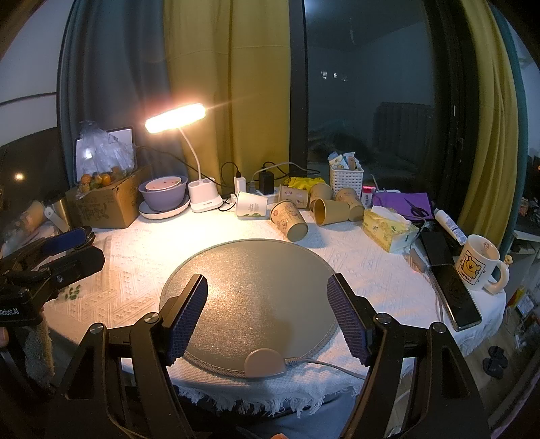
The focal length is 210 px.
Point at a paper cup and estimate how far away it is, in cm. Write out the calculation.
Location: (286, 215)
Edges: (276, 204), (303, 236)
Size in the image = sqrt((303 - 276)^2 + (236 - 204)^2) = 42 px
Real size: about 10.1 cm
Depth = focal length * real size / size in the image = 210 * 10.1 / 42 = 50.5 cm
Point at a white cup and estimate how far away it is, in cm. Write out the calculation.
Location: (250, 205)
Edges: (235, 203), (266, 206)
Size in the image = sqrt((266 - 235)^2 + (206 - 203)^2) = 31 px
Real size: about 8.2 cm
Depth = focal length * real size / size in the image = 210 * 8.2 / 31 = 55.5 cm
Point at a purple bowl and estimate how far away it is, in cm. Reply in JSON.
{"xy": [164, 200], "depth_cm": 56.3}
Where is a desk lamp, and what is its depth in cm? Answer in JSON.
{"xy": [205, 199], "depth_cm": 64.7}
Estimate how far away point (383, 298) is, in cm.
30.0
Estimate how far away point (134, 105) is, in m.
0.534
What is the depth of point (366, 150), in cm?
75.8
